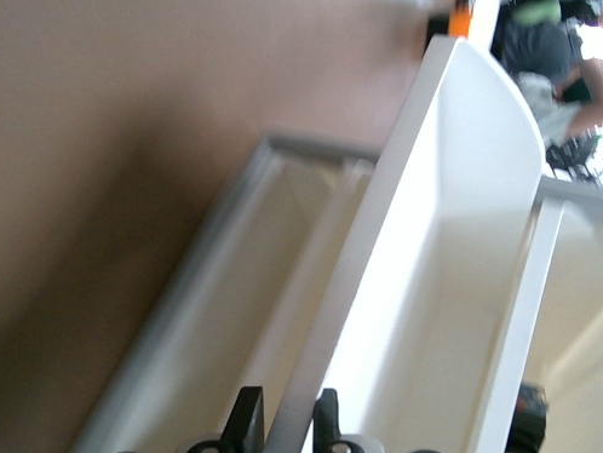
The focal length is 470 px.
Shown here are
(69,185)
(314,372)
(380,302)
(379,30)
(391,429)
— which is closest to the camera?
(314,372)

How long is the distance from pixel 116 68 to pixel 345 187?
0.484 feet

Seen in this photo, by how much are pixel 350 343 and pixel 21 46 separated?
199mm

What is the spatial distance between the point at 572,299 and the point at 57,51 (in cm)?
35.2

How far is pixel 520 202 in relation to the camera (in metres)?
0.28

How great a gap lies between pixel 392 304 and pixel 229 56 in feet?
0.64

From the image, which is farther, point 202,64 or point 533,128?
point 202,64

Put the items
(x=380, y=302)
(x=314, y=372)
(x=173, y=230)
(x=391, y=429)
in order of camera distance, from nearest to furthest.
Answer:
(x=314, y=372)
(x=380, y=302)
(x=391, y=429)
(x=173, y=230)

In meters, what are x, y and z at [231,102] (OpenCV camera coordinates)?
(-0.049, -0.087, 0.334)

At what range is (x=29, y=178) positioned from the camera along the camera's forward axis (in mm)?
215

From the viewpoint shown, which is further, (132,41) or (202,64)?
(202,64)

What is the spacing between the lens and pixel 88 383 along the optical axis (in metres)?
0.28

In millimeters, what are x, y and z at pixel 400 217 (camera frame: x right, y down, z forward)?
(55, -5, 261)

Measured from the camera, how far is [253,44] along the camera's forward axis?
1.105 ft

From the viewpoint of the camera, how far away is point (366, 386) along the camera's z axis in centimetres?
27.1

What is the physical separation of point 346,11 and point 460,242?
0.27 m

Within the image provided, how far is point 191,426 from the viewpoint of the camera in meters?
0.29

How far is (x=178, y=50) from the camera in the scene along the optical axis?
0.900 feet

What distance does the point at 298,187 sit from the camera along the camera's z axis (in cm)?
34.2

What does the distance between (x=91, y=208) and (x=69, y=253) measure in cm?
2.6

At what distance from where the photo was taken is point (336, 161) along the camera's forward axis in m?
0.33

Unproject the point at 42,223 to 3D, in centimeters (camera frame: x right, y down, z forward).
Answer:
(-12.3, -0.1, 22.7)
